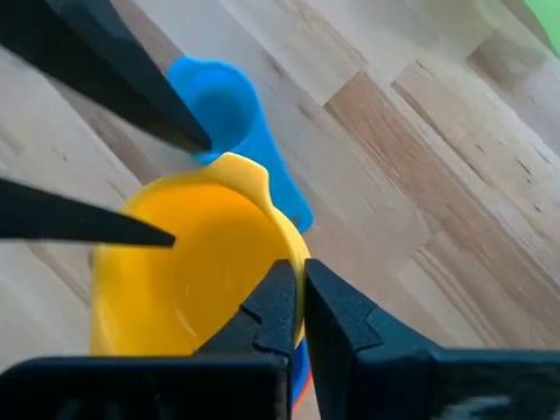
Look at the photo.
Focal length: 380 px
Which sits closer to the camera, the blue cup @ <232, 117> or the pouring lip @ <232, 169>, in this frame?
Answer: The pouring lip is the nearer one.
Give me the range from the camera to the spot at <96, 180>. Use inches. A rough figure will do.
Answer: That's 11 in.
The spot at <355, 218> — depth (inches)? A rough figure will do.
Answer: 11 in, roughly.
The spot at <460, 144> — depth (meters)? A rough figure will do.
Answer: Somewhere near 0.27 m.
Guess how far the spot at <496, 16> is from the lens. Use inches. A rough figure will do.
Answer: Close to 10 in.
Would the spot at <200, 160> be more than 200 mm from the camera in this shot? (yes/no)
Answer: Yes
